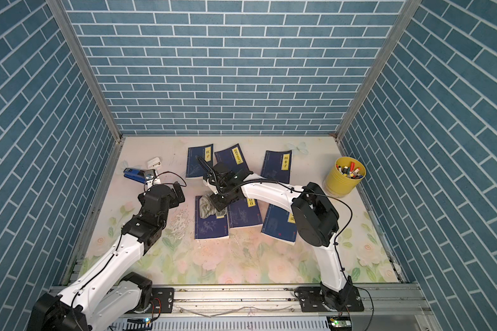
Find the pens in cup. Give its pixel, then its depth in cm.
(351, 171), 95.5 cm
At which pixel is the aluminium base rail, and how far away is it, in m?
(401, 303), 0.760 m
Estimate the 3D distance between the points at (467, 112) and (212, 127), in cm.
93.4
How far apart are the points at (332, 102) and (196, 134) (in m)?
0.709
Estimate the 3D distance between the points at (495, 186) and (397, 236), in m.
0.395
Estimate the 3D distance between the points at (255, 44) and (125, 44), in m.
0.503
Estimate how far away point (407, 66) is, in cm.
82.5
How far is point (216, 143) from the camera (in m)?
1.185
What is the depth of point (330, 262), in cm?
59.1
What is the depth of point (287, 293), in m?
0.786
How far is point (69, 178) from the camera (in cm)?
86.9
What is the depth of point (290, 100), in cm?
110.5
